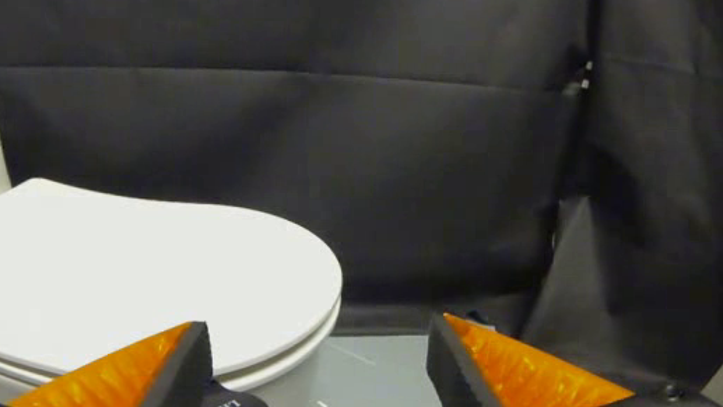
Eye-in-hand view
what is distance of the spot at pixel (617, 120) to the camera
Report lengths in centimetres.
Approx. 77 cm.
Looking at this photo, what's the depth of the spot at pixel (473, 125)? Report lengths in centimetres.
Approx. 82 cm.
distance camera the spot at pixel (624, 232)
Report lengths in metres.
Approx. 0.78 m.
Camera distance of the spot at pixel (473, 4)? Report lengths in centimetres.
Approx. 74 cm.
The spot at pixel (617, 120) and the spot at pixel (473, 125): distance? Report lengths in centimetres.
Approx. 29 cm.
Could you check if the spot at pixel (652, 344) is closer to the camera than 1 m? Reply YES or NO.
YES.
